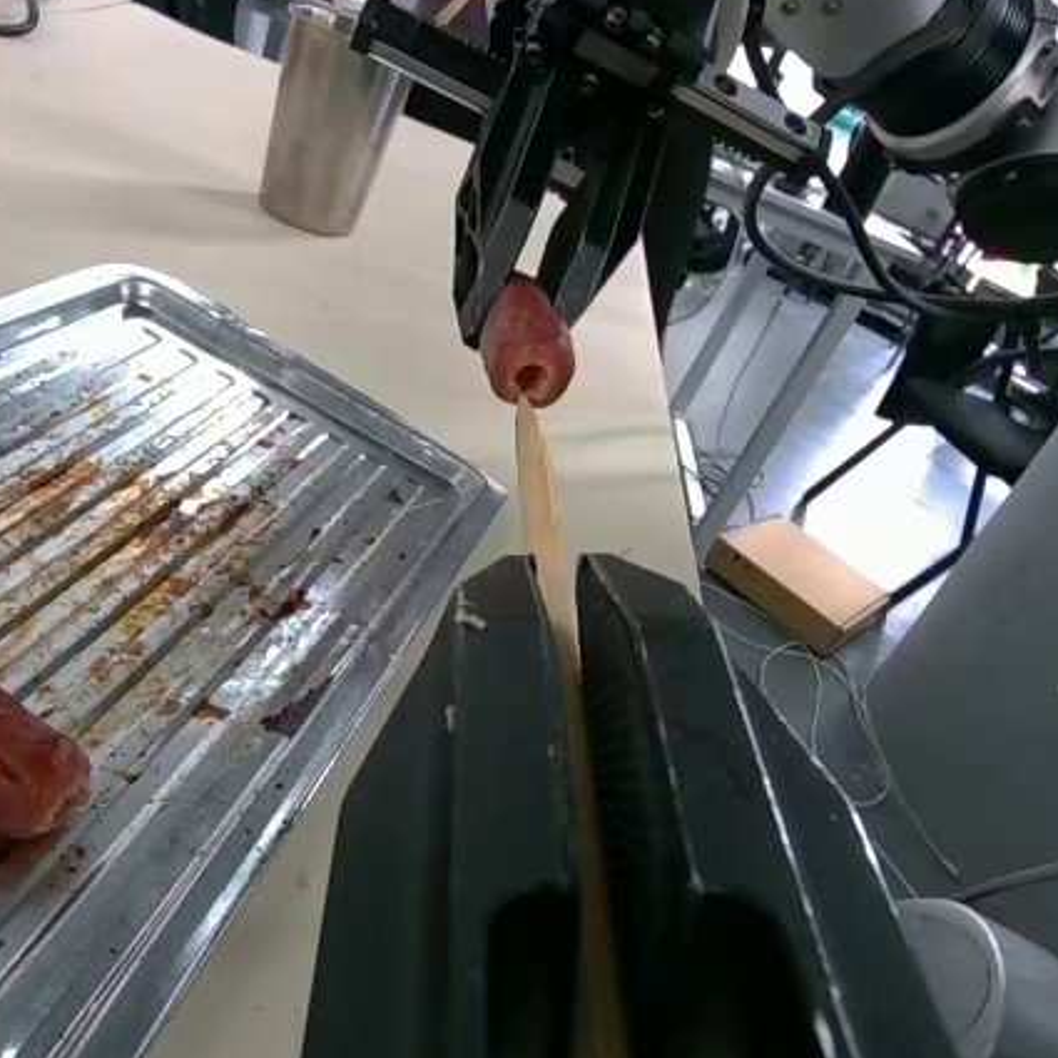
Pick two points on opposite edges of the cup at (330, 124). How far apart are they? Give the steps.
Physical size: about 5.3 cm
Opposite edges: (275, 112), (389, 137)
Apparent size = sqrt((389 - 275)^2 + (137 - 112)^2) = 117 px
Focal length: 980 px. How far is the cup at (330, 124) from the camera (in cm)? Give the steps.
Depth = focal length * physical size / apparent size = 980 * 5.3 / 117 = 44.4 cm
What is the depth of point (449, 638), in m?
0.076
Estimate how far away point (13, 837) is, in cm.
16.1
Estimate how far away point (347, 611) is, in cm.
23.8
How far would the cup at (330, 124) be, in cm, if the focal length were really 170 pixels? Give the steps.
Depth = focal length * physical size / apparent size = 170 * 5.3 / 117 = 7.7 cm
